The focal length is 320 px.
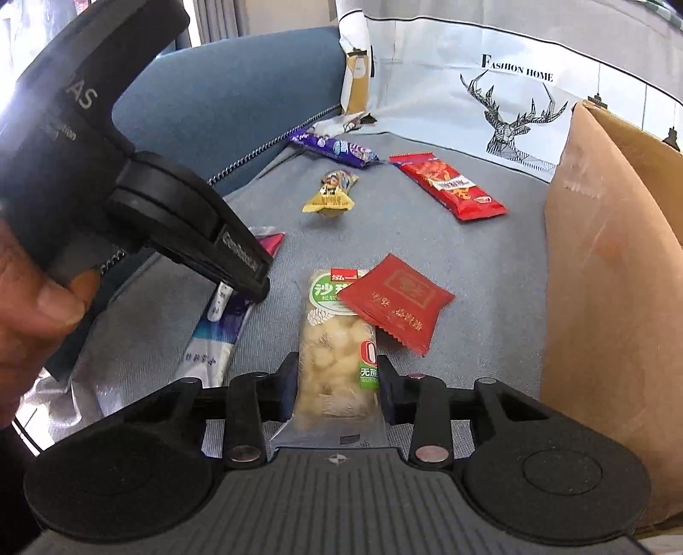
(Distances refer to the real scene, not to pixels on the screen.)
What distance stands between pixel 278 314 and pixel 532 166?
397 millimetres

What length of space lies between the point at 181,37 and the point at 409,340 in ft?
2.767

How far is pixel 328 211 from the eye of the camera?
0.248m

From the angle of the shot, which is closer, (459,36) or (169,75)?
(169,75)

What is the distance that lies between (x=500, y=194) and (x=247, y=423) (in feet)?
1.141

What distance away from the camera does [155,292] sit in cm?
22.3

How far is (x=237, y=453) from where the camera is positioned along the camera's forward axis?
5.7 centimetres

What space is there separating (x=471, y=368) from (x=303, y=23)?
3.037 feet

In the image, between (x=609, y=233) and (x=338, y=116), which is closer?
(x=609, y=233)

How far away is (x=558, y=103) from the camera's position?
0.366 meters

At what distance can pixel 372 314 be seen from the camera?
0.150 meters

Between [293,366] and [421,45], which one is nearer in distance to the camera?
[293,366]

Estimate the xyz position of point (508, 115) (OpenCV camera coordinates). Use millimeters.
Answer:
(276, -280, 411)

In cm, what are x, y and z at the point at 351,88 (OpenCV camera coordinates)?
(1.9, -30.5, 42.4)

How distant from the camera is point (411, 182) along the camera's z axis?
33.0 centimetres

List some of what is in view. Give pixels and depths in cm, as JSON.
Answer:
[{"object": "red sachet", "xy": [398, 299], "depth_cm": 17.2}, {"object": "open cardboard box", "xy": [607, 257], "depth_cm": 12.2}]

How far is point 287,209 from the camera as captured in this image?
0.991 ft

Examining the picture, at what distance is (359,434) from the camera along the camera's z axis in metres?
0.121
